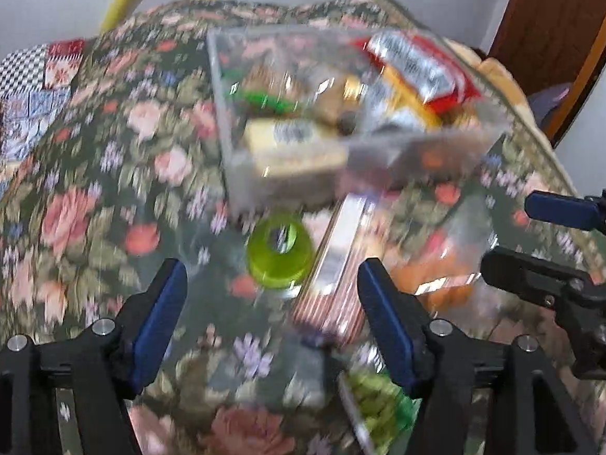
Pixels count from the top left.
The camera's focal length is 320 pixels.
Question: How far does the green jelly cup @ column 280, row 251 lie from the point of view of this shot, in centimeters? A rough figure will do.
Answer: The green jelly cup @ column 280, row 251 lies at roughly 19 cm from the camera.

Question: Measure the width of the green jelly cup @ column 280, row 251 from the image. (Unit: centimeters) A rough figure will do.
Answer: Side to side, the width of the green jelly cup @ column 280, row 251 is about 4 cm.

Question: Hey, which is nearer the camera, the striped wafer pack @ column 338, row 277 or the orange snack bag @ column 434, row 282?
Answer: The nearer to the camera, of the striped wafer pack @ column 338, row 277 and the orange snack bag @ column 434, row 282, is the orange snack bag.

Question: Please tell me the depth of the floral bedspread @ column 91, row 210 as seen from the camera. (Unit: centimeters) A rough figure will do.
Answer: The floral bedspread @ column 91, row 210 sits 23 cm from the camera.

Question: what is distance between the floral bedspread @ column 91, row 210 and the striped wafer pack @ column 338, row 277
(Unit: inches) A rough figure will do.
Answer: Measured in 3D, the distance from the floral bedspread @ column 91, row 210 to the striped wafer pack @ column 338, row 277 is 8 in.

